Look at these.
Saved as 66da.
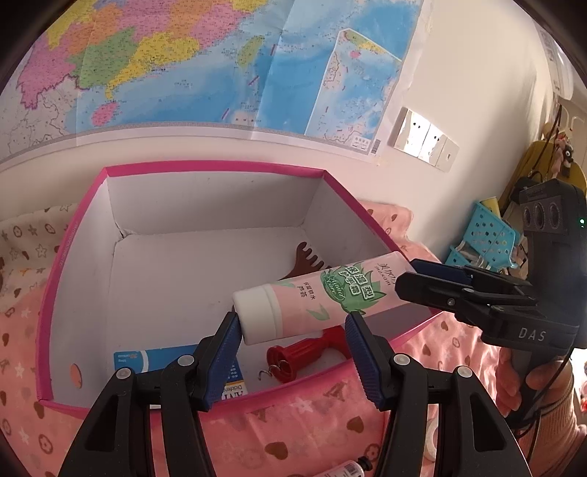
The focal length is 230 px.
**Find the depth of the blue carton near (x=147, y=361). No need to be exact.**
About 0.14m.

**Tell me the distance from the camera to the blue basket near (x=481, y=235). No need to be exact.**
About 0.63m.

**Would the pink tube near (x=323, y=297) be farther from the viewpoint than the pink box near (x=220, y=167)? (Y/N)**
N.

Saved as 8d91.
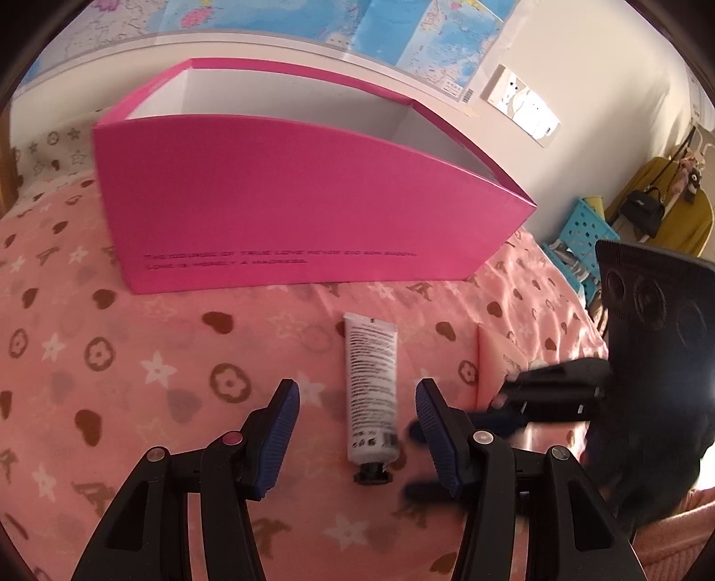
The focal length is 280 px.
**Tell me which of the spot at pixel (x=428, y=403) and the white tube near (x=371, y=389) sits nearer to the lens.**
The spot at pixel (x=428, y=403).

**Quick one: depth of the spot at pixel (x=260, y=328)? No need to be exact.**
About 0.15m.

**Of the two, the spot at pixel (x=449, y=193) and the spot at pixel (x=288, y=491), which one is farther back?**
The spot at pixel (x=449, y=193).

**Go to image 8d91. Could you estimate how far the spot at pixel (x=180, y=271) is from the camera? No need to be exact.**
About 0.13m.

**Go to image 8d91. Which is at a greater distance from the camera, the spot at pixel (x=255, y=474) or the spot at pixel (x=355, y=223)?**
The spot at pixel (x=355, y=223).

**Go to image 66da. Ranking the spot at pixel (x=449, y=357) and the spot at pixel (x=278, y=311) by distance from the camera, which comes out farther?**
The spot at pixel (x=449, y=357).

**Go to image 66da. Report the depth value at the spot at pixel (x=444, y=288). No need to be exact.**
About 0.11m.

